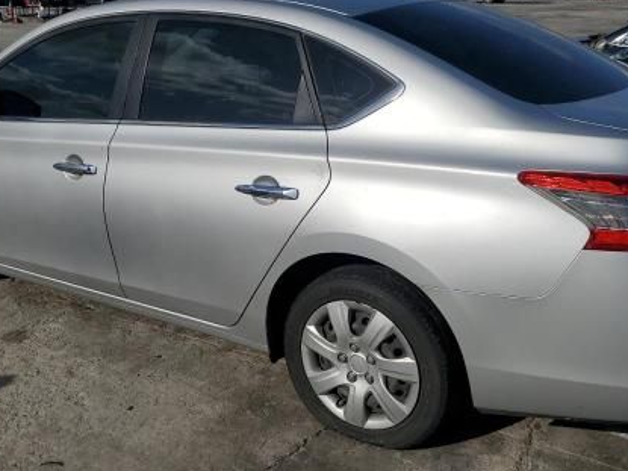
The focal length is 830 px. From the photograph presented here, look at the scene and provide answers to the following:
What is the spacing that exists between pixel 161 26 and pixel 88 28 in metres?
0.45

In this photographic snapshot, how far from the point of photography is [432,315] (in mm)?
2777

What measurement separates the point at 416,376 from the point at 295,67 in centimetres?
122

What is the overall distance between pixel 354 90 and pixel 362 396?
1097mm

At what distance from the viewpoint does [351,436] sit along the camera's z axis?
3.09 m

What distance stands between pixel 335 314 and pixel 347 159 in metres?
0.55

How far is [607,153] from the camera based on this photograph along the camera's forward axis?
98.9 inches

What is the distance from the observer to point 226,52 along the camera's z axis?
3327 millimetres

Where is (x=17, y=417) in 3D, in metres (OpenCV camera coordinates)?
(-1.20, 0.73, 3.32)

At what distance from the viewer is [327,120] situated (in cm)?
298

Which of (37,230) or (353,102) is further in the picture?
(37,230)

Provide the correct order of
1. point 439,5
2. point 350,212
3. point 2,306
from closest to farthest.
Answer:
1. point 350,212
2. point 439,5
3. point 2,306

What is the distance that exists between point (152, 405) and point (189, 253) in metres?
0.66

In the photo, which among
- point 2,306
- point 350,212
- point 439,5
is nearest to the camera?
point 350,212

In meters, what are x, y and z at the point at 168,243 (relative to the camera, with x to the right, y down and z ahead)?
(-0.59, 0.03, 3.36)

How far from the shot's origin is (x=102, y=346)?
395 cm

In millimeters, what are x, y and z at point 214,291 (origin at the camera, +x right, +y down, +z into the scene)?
(-400, 224, 3310)

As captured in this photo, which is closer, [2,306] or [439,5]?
[439,5]

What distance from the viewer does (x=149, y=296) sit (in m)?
3.55

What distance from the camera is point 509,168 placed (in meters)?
2.59

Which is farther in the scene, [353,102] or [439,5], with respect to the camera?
[439,5]

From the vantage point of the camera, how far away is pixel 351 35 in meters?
3.01

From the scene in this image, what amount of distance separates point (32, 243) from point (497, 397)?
90.9 inches
